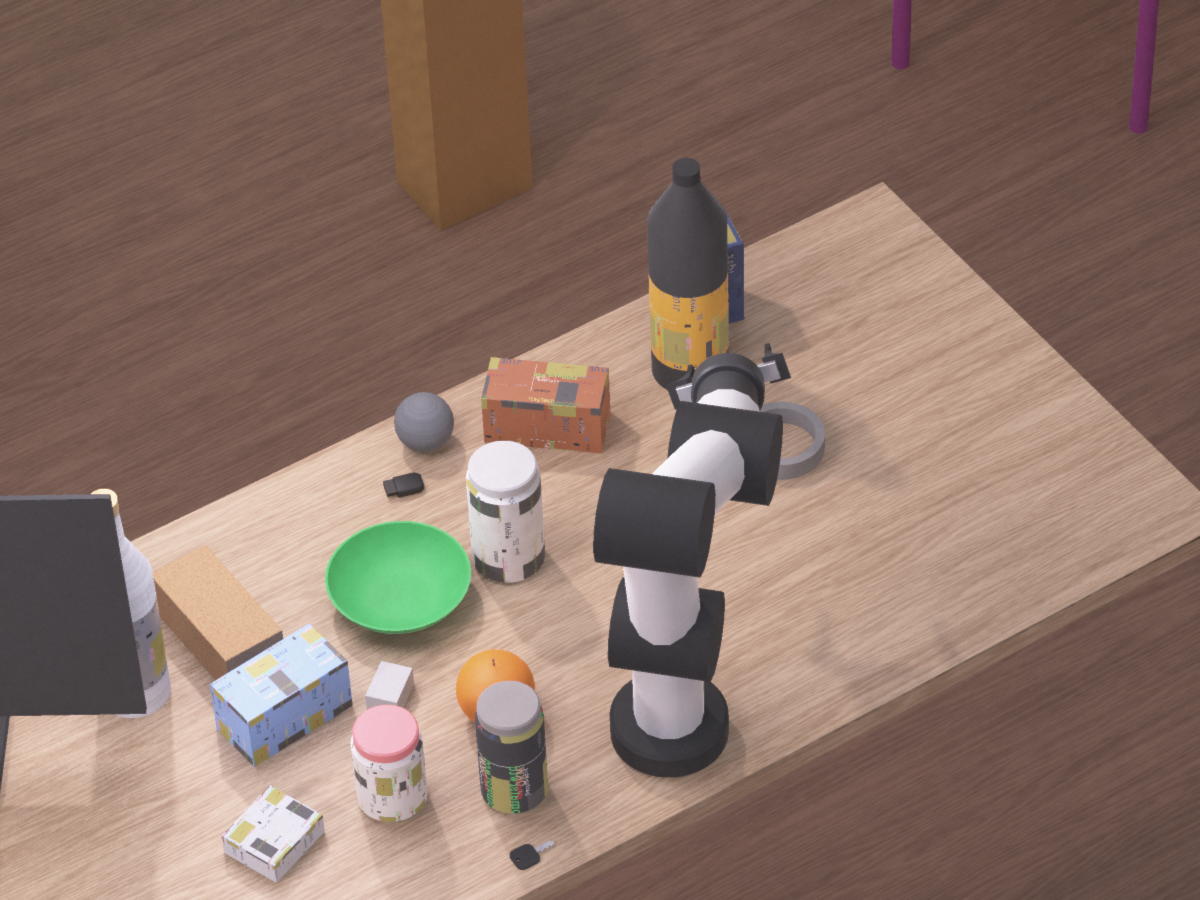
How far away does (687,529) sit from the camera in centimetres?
405.9

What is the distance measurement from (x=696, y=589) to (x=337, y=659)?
1.393 ft

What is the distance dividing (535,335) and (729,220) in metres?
1.28

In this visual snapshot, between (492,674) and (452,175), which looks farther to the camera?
(452,175)

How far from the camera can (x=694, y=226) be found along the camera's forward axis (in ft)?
14.98

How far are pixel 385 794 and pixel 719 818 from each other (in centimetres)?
117.9

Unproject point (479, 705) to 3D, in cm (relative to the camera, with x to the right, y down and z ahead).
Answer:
(-12.2, 25.9, 426.2)

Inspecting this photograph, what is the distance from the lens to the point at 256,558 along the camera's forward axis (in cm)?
459.5

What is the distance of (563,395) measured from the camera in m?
4.65

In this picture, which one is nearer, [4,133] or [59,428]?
[59,428]

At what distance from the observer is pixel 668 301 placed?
464.3cm

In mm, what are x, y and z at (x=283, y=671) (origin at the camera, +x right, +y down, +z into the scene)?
(-330, 231, 4386)

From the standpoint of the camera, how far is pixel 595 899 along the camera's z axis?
17.489ft

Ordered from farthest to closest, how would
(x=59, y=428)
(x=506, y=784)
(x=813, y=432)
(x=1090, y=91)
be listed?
1. (x=1090, y=91)
2. (x=59, y=428)
3. (x=813, y=432)
4. (x=506, y=784)

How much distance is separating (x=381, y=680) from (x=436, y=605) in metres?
0.14

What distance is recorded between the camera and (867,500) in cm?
462.7

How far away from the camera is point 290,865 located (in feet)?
14.11
